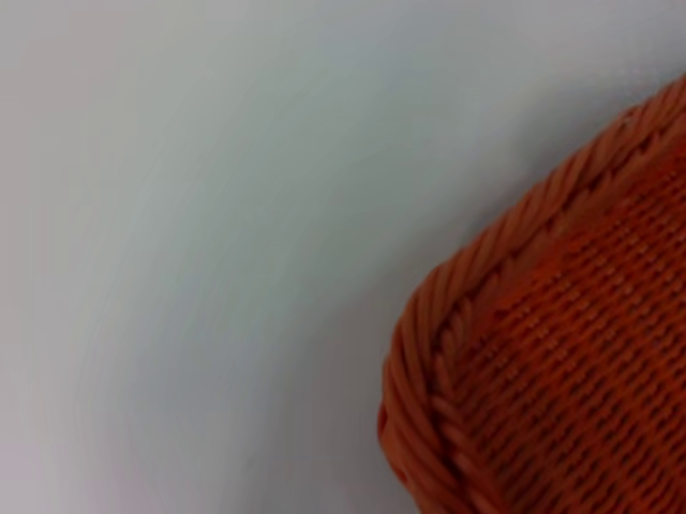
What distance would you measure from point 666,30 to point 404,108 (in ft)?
0.567

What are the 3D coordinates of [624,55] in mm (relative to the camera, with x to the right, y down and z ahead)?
(143, -102, 328)

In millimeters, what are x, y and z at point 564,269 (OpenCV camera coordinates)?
(88, 4, 254)

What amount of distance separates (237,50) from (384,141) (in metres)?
0.066

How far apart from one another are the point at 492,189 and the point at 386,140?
51 millimetres

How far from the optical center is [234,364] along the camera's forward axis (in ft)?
0.721

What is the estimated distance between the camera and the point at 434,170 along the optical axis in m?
0.266

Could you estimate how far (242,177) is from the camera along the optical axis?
237mm

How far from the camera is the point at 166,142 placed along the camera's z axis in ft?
0.754

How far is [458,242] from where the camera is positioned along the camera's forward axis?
0.261 m

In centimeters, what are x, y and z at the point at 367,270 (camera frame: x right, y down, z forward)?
(1.2, 0.4, 24.4)

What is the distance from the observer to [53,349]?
0.201 meters

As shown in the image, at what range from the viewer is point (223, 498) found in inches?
8.17

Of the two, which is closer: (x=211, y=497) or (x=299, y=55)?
(x=211, y=497)

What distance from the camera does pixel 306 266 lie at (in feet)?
0.777

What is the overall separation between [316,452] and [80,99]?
14.4 cm

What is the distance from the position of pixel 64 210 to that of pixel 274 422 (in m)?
0.098

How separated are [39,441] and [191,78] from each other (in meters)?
0.133

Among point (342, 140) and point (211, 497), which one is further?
point (342, 140)

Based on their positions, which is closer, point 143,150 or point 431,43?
point 143,150

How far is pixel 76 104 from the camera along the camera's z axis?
22.2 centimetres
